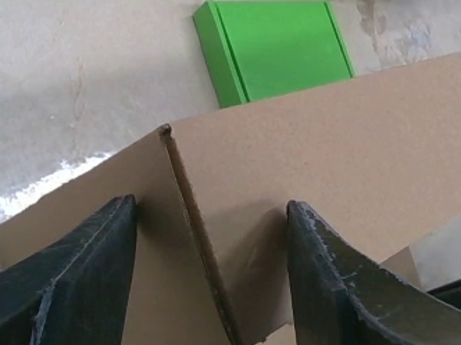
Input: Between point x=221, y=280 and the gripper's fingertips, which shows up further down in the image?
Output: Point x=221, y=280.
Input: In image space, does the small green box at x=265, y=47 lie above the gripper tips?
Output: Yes.
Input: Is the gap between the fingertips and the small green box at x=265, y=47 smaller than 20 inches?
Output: Yes.
